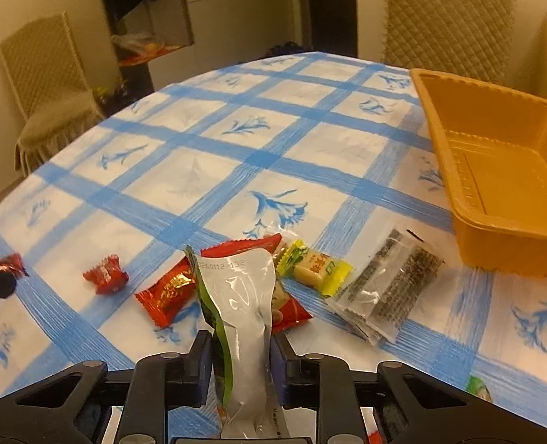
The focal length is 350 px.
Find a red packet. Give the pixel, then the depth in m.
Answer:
(168, 291), 0.221 m

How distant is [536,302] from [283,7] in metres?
3.249

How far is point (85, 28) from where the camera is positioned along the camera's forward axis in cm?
178.9

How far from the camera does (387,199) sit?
301 mm

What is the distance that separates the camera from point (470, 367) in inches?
7.16

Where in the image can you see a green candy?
[479, 389]

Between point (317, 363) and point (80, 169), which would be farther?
point (80, 169)

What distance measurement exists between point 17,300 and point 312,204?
0.886 ft

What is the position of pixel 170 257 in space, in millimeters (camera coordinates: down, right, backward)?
(27, -80, -267)

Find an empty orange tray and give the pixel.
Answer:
[522, 217]

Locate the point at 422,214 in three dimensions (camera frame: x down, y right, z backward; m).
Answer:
(-0.009, 0.127, -0.285)

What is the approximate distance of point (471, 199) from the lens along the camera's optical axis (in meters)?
0.295

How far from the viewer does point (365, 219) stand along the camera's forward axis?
0.283 m

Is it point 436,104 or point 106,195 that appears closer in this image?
point 106,195

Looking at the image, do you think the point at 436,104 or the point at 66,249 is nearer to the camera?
the point at 66,249

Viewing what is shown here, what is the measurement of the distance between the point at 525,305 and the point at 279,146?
281mm

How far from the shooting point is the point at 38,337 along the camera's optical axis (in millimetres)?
214

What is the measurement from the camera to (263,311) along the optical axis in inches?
5.16

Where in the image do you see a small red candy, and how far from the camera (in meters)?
(107,275), 0.233 meters

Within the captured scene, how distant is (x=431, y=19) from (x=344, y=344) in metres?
1.153

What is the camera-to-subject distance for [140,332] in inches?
8.54

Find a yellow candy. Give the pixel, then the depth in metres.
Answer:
(313, 265), 0.235 metres

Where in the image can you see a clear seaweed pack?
(391, 286)
